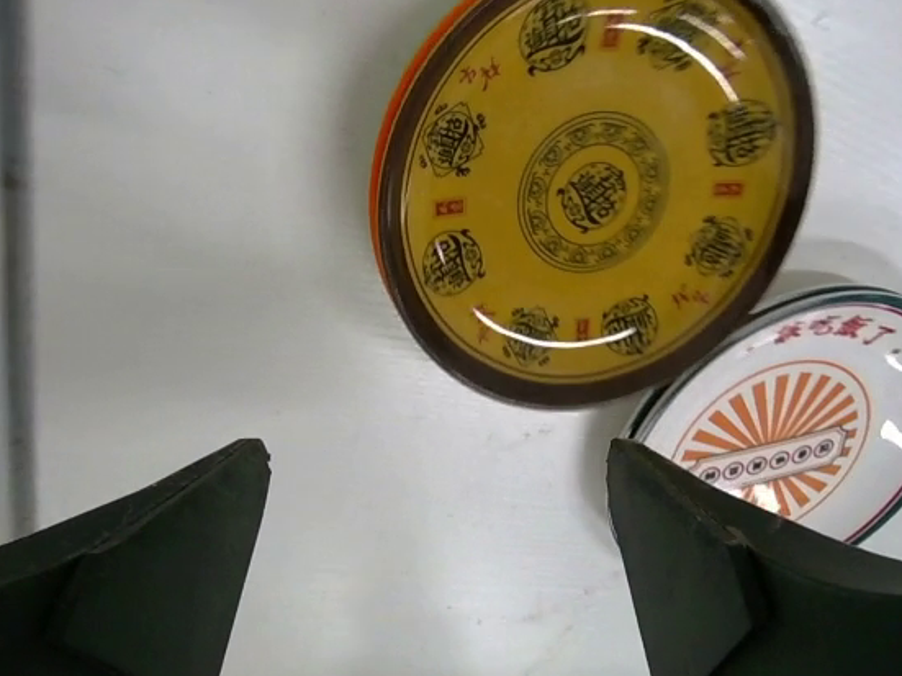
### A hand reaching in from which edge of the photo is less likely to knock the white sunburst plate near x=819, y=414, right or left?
Left

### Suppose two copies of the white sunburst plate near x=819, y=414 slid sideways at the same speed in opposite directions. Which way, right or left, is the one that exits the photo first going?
Right

